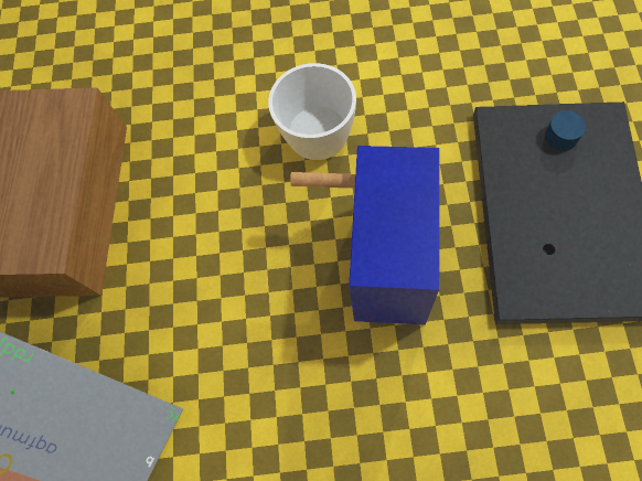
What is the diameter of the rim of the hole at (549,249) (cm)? 0.7
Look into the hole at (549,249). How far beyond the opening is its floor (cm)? 0.6
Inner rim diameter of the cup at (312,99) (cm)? 4.7
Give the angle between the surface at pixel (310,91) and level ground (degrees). 79
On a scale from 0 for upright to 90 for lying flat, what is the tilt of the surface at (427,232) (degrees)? 90
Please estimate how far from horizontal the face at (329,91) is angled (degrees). 80
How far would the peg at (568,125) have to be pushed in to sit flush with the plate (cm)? 1.3
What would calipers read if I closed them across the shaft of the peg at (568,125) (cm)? 2.0
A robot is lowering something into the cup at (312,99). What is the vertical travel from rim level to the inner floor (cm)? 3.3
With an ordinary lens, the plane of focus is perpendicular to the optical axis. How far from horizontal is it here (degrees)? 22
